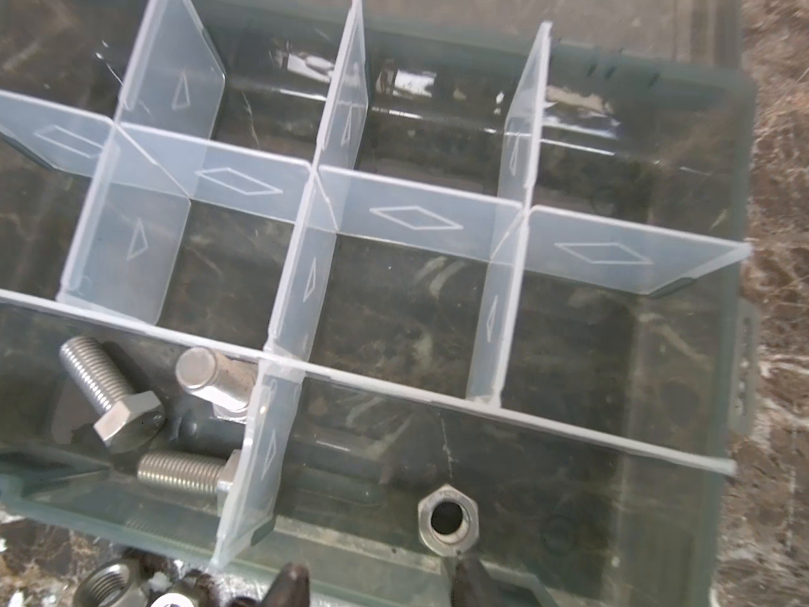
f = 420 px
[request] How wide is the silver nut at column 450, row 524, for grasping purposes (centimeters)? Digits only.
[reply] 2.4
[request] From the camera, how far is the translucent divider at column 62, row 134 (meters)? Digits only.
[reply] 0.167
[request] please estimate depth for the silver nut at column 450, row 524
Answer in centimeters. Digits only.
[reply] 17.3
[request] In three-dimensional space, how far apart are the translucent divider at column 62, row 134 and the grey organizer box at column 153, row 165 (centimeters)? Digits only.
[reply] 3.8
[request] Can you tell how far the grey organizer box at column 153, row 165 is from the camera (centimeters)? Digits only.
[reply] 16.7
